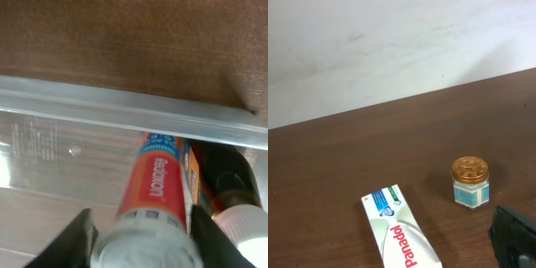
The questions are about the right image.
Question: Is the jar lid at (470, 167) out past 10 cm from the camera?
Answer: yes

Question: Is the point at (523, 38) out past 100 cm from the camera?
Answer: no

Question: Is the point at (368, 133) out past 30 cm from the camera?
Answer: yes

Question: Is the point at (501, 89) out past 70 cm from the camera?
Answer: no

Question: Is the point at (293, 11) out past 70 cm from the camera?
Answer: no

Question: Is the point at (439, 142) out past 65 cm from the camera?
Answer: no

